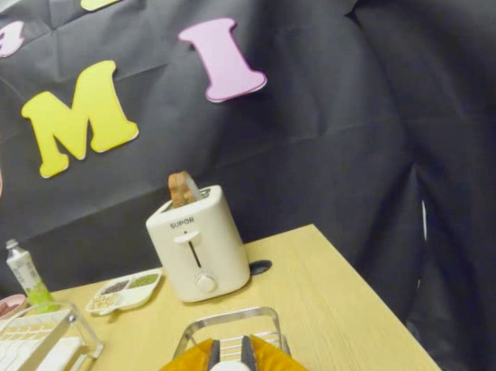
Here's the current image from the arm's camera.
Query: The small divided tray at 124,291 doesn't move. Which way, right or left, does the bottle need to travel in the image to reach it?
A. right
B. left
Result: A.
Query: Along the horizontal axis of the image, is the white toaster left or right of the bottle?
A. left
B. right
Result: B.
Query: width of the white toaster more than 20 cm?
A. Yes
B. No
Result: B.
